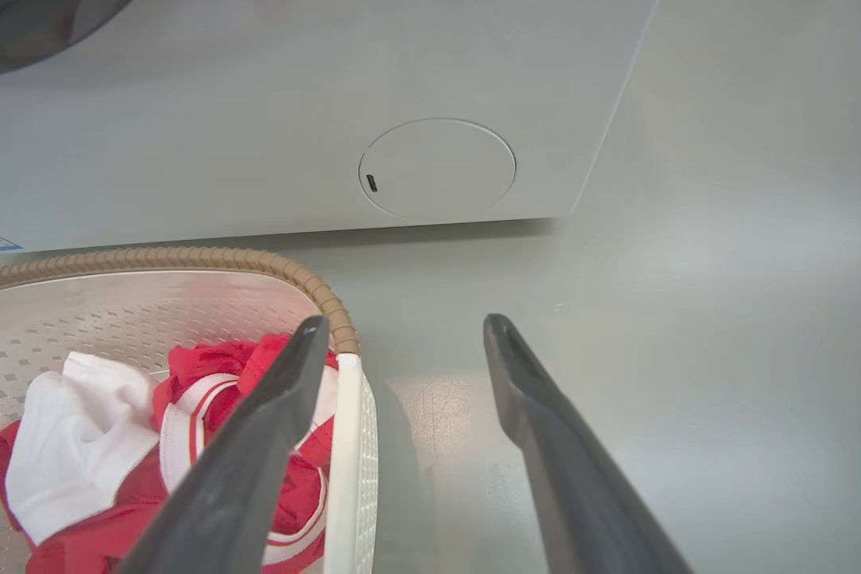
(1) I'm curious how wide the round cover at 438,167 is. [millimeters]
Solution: 108
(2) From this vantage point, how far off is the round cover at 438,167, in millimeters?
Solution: 272
